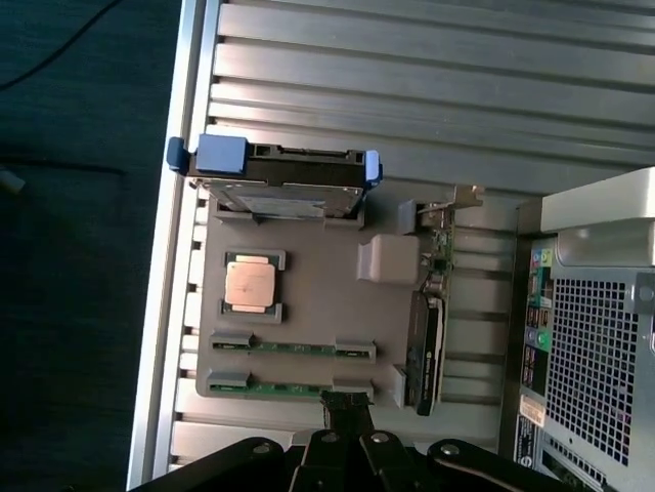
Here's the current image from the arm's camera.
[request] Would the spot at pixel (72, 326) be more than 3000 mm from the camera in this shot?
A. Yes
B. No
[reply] B.
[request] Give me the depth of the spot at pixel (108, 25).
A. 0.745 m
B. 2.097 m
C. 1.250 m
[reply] C.
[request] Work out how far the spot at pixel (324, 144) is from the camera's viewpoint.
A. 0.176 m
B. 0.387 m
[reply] B.
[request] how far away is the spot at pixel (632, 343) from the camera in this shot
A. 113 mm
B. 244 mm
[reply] B.
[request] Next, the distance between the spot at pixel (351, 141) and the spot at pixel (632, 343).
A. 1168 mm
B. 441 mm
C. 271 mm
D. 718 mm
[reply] C.
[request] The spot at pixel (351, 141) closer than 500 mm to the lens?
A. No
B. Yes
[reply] B.
